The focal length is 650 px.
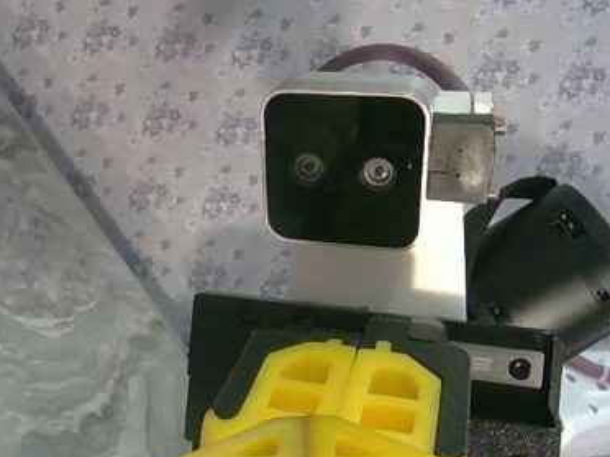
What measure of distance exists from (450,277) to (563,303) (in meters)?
0.076

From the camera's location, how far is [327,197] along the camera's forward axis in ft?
0.550

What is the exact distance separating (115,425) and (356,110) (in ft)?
1.401

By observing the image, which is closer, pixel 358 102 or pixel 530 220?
pixel 358 102

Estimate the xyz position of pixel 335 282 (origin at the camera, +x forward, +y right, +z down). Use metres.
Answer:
(0.185, 0.009, 0.015)

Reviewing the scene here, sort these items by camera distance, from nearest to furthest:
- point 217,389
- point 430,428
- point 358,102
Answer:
point 430,428, point 358,102, point 217,389

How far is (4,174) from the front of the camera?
0.571 m

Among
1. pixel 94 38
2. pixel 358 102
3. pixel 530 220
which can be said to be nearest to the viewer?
pixel 358 102

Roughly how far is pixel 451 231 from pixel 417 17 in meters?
0.545

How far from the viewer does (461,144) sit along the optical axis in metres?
0.161

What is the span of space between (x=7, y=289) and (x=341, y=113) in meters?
0.414

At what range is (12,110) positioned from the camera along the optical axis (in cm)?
65.4

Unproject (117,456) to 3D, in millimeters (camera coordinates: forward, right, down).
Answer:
(485, -142, 172)

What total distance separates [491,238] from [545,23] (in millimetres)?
484

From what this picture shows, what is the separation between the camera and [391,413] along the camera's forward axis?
0.426 feet

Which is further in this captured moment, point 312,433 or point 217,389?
point 217,389

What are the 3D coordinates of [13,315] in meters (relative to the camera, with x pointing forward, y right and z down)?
(0.477, -0.218, 0.065)

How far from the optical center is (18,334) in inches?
18.54

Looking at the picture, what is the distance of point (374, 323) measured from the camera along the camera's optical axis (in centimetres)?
16.2

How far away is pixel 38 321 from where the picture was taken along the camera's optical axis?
496mm

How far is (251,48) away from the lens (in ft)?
2.282

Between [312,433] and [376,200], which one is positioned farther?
[376,200]

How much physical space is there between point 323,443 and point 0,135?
613mm
